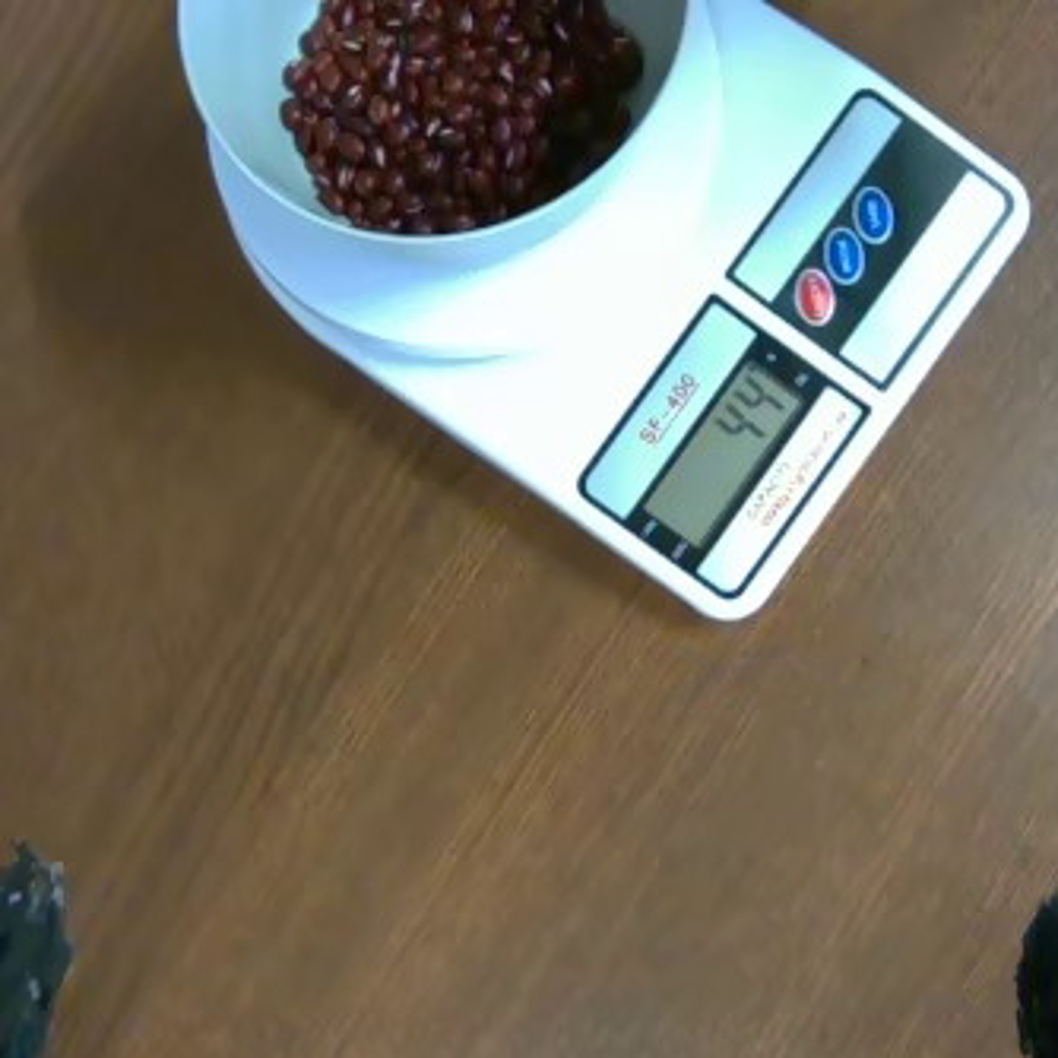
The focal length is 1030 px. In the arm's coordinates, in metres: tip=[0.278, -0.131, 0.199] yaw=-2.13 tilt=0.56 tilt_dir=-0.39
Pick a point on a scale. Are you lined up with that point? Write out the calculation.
Scale: pixel (673, 359)
Going straight down, the gripper lands at: (630, 756)
Error right in the image ≈ 0.014 m
Error up in the image ≈ 0.112 m
Image right, in the arm's axes = (cos(yaw), sin(yaw)) = (cos(-2.13), sin(-2.13)) = (-0.531, -0.848)
Image up, in the arm's axes = (-sin(yaw), cos(yaw)) = (0.848, -0.531)
Move = error right × image right + error up × image up = 0.014 × (-0.531, -0.848) + 0.112 × (0.848, -0.531) = (0.088, -0.071) m
Goal = tip + move = (0.278, -0.131) + (0.088, -0.071) = (0.366, -0.202) m
Distance to move = √(0.088² + (-0.071)²) = 0.113 m
Lined up (within 0.02 m)? 0.113 ≥ 0.02, so no
